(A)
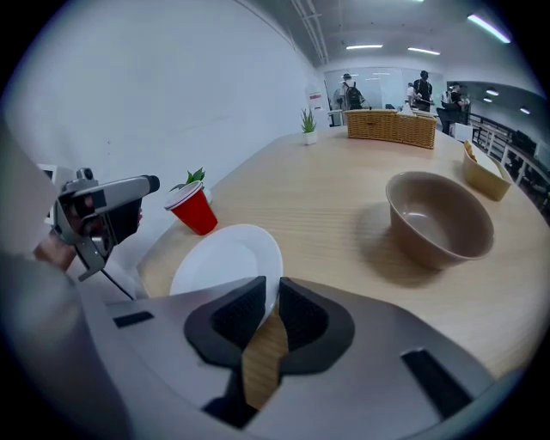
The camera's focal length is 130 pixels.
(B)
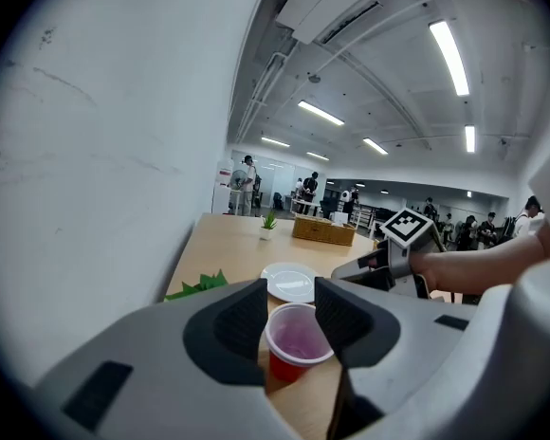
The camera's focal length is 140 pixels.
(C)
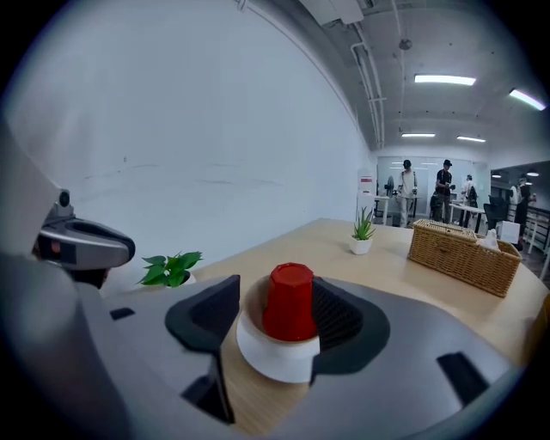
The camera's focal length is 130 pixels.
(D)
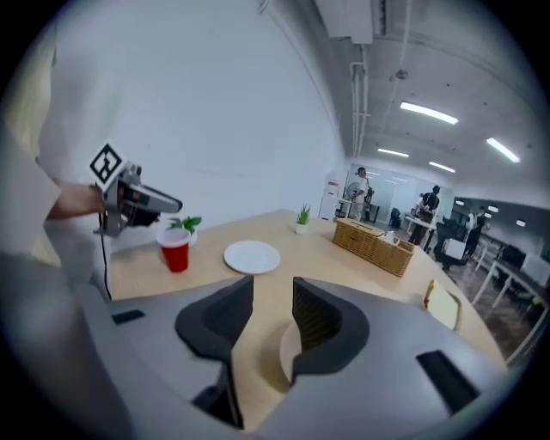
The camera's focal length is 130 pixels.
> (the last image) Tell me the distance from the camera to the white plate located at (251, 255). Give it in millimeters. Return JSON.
{"estimate_mm": 364}
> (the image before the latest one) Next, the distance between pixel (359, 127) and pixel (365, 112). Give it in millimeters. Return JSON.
{"estimate_mm": 718}
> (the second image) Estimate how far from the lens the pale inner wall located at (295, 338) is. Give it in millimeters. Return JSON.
{"estimate_mm": 155}
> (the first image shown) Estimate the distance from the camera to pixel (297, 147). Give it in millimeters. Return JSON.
{"estimate_mm": 467}
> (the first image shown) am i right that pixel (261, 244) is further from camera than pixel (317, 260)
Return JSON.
{"estimate": true}
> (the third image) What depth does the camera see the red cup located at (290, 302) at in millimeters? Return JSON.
{"estimate_mm": 121}
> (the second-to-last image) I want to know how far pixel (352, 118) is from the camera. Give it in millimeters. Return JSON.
{"estimate_mm": 1785}
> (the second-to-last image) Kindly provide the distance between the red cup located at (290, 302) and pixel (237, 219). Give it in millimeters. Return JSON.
{"estimate_mm": 353}
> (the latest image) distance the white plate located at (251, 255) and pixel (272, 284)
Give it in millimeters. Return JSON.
{"estimate_mm": 119}
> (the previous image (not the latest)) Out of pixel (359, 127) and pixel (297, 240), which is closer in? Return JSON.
{"estimate": "pixel (297, 240)"}
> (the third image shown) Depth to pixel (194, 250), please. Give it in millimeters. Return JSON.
{"estimate_mm": 336}
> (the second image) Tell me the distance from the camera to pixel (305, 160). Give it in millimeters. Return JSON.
{"estimate_mm": 5079}
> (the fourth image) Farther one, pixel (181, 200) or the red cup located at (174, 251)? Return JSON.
{"estimate": "pixel (181, 200)"}
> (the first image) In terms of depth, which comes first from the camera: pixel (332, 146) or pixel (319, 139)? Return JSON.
{"estimate": "pixel (332, 146)"}
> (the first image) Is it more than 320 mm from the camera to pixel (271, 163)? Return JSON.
{"estimate": true}
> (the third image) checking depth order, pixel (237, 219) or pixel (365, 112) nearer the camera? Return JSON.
{"estimate": "pixel (237, 219)"}
